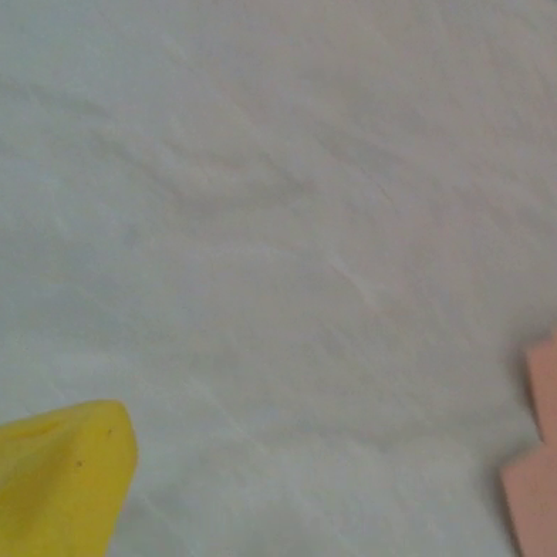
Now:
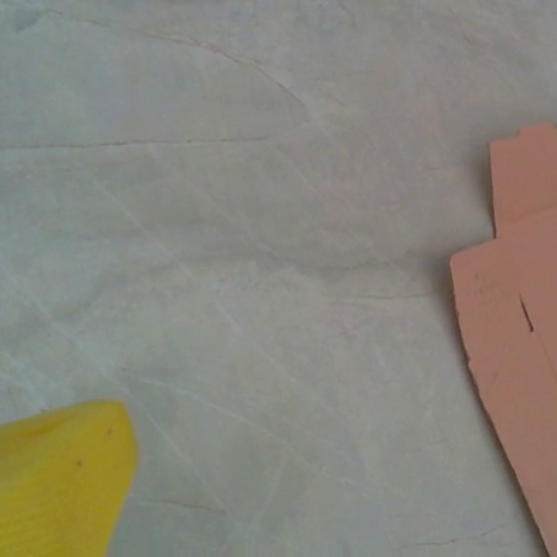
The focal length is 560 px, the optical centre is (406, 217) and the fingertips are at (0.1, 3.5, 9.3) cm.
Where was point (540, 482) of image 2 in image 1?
out of view
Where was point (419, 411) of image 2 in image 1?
out of view
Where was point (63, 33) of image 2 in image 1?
[162, 245]
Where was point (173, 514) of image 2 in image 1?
out of view
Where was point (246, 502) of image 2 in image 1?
out of view
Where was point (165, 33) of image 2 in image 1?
[242, 235]
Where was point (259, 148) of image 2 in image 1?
[320, 330]
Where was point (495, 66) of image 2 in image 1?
[520, 233]
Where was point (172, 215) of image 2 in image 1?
[248, 397]
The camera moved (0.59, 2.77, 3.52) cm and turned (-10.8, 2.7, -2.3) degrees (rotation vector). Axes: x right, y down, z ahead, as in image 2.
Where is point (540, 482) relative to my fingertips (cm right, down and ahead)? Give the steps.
In image 1: out of view, so can't triangulate
Depth ≈ 22.5 cm
Right of the camera = (x - centre x) * depth / focal length = (540 - 406) * 22.5 / 560 = 5.4 cm
Down from the camera = (y - centre y) * depth / focal length = (482 - 217) * 22.5 / 560 = 10.6 cm
Offset = (right, down, depth) - fingertips = (5.4, 10.6, 22.5) - (0.1, 3.5, 9.3) = (5.3, 7.1, 13.2) cm
Between the fingers? no
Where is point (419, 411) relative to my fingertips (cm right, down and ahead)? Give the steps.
In image 1: out of view, so can't triangulate
Depth ≈ 21.2 cm
Right of the camera = (x - centre x) * depth / focal length = (419 - 406) * 21.2 / 560 = 0.5 cm
Down from the camera = (y - centre y) * depth / focal length = (411 - 217) * 21.2 / 560 = 7.3 cm
Offset = (right, down, depth) - fingertips = (0.5, 7.3, 21.2) - (0.1, 3.5, 9.3) = (0.4, 3.8, 11.9) cm
Between the fingers? no
